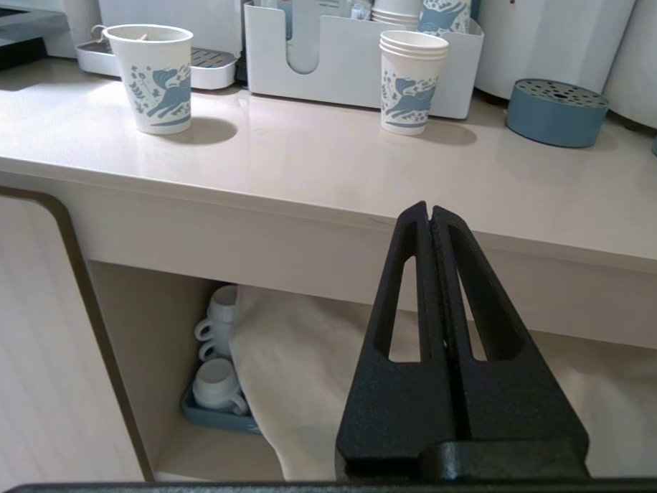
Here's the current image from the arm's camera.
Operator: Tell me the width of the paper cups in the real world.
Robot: ~63 millimeters
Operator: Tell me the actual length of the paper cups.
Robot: ~113 millimeters
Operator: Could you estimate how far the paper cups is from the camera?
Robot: ~503 millimeters
